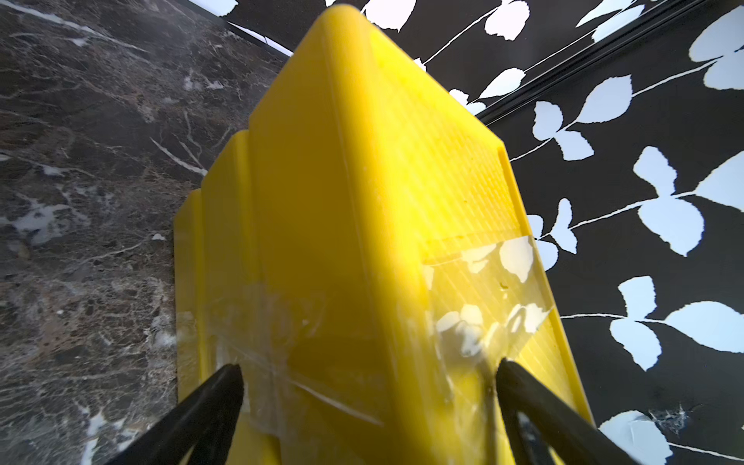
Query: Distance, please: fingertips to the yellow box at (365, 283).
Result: ~45 mm
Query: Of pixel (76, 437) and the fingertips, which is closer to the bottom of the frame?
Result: pixel (76, 437)
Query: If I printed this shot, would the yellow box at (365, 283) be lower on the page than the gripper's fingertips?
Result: no
